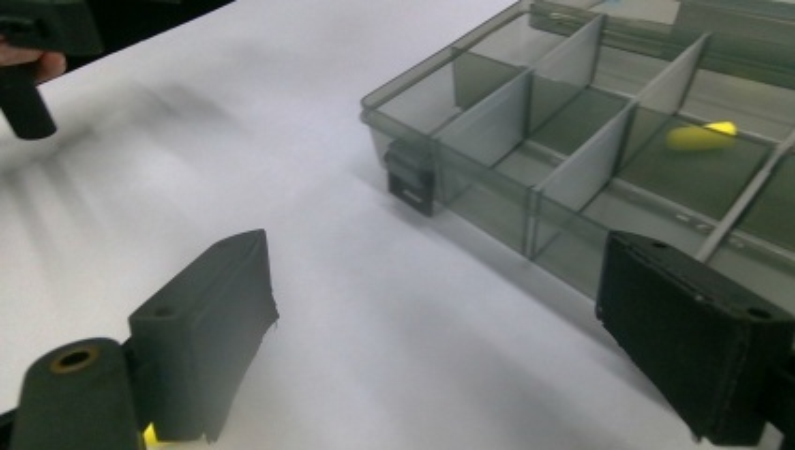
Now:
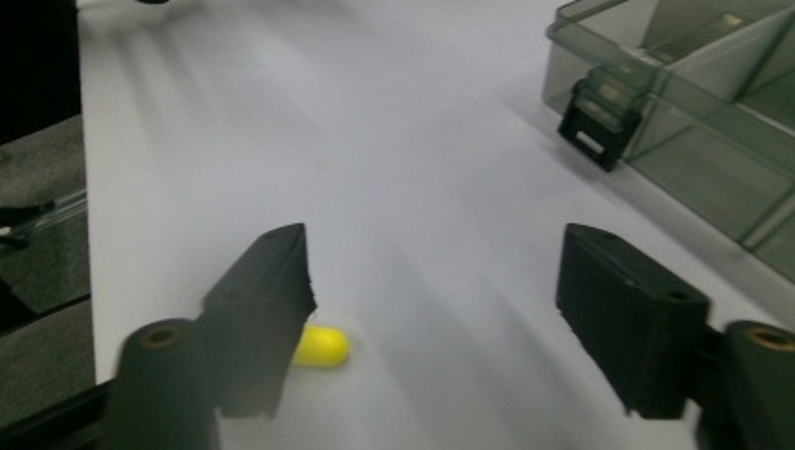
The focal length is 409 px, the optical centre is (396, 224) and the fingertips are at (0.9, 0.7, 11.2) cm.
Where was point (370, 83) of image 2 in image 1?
[243, 176]
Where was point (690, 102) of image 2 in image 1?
[455, 161]
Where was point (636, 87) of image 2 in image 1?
[420, 153]
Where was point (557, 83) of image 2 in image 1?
[382, 153]
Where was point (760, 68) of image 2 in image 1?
[530, 115]
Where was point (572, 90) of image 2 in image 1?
[385, 160]
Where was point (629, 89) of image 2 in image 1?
[417, 155]
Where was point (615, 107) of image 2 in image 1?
[413, 170]
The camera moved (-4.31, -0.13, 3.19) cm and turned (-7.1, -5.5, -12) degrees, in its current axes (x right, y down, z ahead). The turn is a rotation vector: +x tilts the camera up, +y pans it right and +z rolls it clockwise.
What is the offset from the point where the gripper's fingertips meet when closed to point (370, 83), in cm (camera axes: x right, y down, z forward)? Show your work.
In image 1: (243, 176)
Lens distortion: small
Corrected for the turn = (243, 176) rotated by (7.1, 5.5, 12) degrees = (301, 99)
Parallax in x = 301 - 370 = -69 px
Pixels from centre = 301 - 396 = -95 px
Depth = (focal length * move right - pixels from centre * move ahead) / parallax = (409 * (-4.31) - (-95) * 3.19) / (-69) = (-1762.79 - (-303.05)) / (-69) = -1459.74 / (-69) = 21.2 cm
Right of the camera = (x - centre x) * depth / focal length = (370 - 396) * 21.2 / 409 = -1.3 cm
Down from the camera = (y - centre y) * depth / focal length = (83 - 224) * 21.2 / 409 = -7.3 cm
Offset = (right, down, depth) - fingertips = (-1.3, -7.3, 21.2) - (0.9, 0.7, 11.2) = (-2.2, -8.0, 10.0) cm
If I closed now, would that point be between the fingertips? no
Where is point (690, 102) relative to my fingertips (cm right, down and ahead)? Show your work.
In image 1: (455, 161)
Lens distortion: small
Corrected for the turn = (455, 161) rotated by (7.1, 5.5, 12) degrees = (516, 125)
Parallax in x = 516 - 690 = -174 px
Pixels from centre = 516 - 396 = 120 px
Depth = (focal length * move right - pixels from centre * move ahead) / parallax = (409 * (-4.31) - 120 * 3.19) / (-174) = (-1762.79 - 382.8) / (-174) = -2145.59 / (-174) = 12.3 cm
Right of the camera = (x - centre x) * depth / focal length = (690 - 396) * 12.3 / 409 = 8.8 cm
Down from the camera = (y - centre y) * depth / focal length = (102 - 224) * 12.3 / 409 = -3.7 cm
Offset = (right, down, depth) - fingertips = (8.8, -3.7, 12.3) - (0.9, 0.7, 11.2) = (7.9, -4.4, 1.1) cm
If I closed now, would that point be between the fingertips? no
